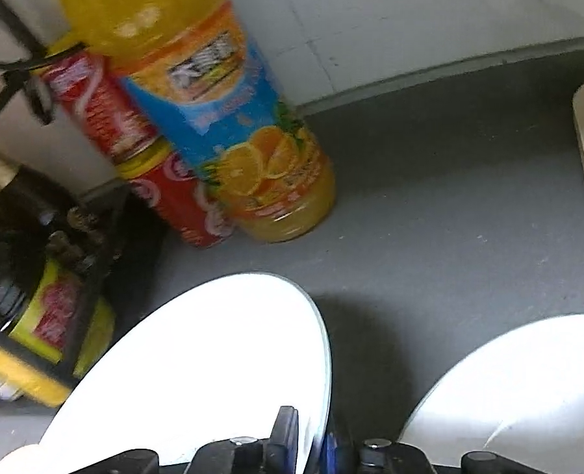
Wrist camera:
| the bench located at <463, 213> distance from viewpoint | 29.4 centimeters |
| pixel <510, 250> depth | 26.3 centimeters |
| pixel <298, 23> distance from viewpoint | 31.6 centimeters |
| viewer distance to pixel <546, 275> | 24.2 centimeters |
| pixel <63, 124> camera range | 35.0 centimeters |
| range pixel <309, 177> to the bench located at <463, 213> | 10.4 centimeters |
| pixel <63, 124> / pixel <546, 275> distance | 35.7 centimeters |
